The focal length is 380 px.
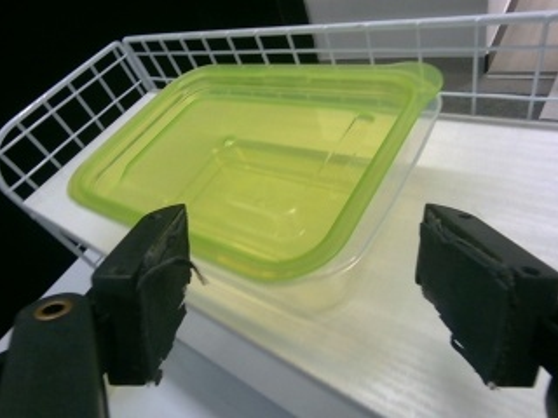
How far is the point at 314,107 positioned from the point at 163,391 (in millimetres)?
324

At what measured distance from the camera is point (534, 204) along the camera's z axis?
0.155m

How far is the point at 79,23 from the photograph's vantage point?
1062mm

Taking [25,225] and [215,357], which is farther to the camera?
[25,225]

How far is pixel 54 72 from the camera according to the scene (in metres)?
1.050

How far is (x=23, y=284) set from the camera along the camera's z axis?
3.715ft

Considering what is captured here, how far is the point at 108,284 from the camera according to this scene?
0.222ft

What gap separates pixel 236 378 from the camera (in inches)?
14.05

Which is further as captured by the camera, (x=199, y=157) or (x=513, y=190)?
(x=199, y=157)

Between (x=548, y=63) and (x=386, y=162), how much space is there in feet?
5.826

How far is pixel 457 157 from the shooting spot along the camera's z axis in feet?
0.600

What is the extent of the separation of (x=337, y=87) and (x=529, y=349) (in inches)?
5.30

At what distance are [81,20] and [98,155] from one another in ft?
3.632

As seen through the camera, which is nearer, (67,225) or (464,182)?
(464,182)

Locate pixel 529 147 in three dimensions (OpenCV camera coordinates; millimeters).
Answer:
(114, -28, 173)

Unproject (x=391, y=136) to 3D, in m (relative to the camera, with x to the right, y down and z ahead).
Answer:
(0.039, -0.025, 0.133)

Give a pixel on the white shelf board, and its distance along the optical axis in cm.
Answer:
(530, 201), 15.6 cm

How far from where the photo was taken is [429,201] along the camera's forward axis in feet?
0.563
